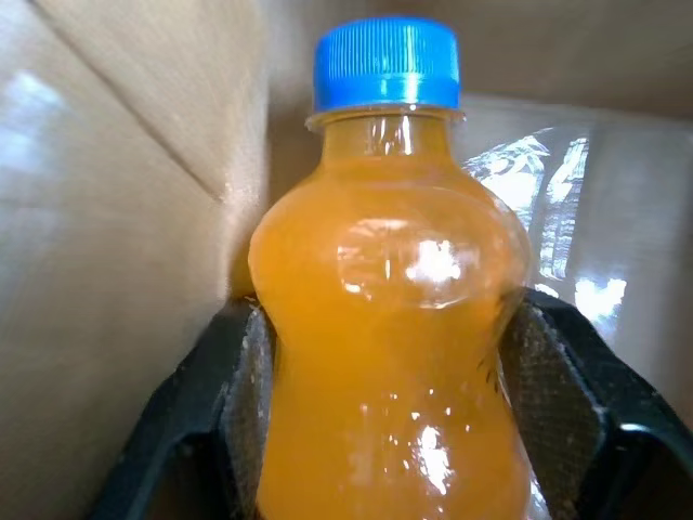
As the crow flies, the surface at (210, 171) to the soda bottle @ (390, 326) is 4.6 cm.
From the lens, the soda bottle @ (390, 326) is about 7.9 cm away.
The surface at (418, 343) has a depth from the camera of 8.1 cm.
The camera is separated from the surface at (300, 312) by 8.1 cm.
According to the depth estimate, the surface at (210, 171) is 8.5 cm from the camera.
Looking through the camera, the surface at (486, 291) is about 8.0 cm away.
